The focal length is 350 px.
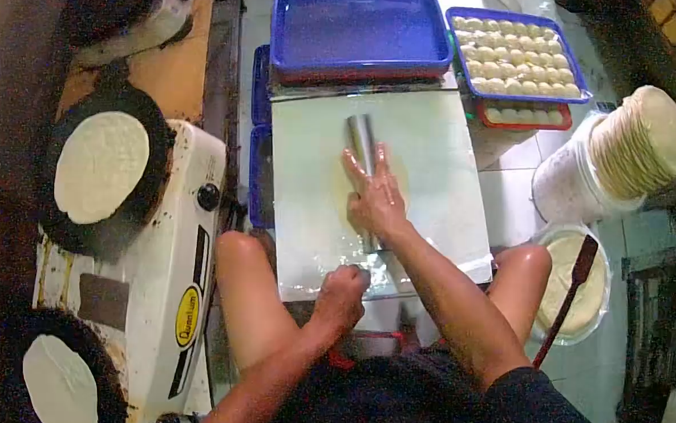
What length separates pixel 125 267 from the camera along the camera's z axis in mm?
536

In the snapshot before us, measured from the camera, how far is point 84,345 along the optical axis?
0.493m

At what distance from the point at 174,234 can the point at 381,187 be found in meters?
0.359

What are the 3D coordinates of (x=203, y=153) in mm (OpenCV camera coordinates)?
(-248, -108, 610)

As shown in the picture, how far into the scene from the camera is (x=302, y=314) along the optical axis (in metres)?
0.555

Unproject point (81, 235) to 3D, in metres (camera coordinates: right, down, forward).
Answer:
(-0.476, 0.048, 0.527)

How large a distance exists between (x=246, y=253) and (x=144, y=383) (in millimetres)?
314

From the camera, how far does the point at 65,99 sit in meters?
0.572

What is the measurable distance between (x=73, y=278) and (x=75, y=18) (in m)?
0.648

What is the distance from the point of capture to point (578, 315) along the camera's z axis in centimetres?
66.8

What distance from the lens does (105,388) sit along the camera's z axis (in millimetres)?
478

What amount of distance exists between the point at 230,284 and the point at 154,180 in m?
0.231

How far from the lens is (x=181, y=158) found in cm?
58.3

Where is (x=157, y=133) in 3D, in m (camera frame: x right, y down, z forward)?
(-0.334, -0.146, 0.580)

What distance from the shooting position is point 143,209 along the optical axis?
0.550 m

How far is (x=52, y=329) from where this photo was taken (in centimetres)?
49.5

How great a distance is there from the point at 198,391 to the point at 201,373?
39 mm
